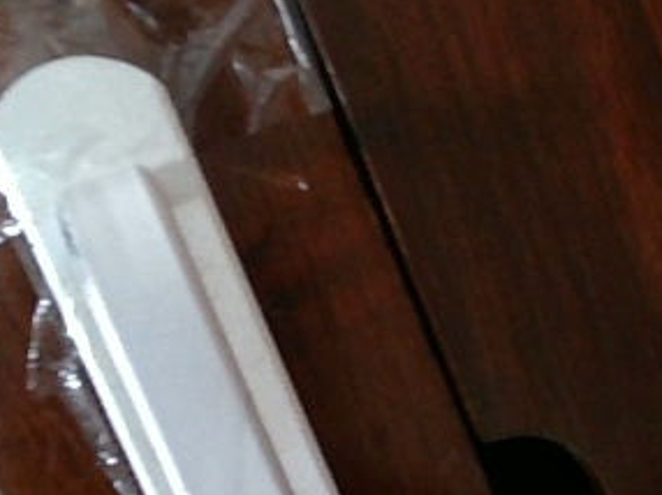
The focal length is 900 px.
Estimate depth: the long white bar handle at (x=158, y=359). That's 13.3 cm.
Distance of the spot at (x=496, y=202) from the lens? I'd say 18.2 cm.
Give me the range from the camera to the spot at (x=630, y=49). Close to 18.6 cm.
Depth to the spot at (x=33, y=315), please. 16.4 cm, roughly.
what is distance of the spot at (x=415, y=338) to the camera Somewhere near 17.8 cm.
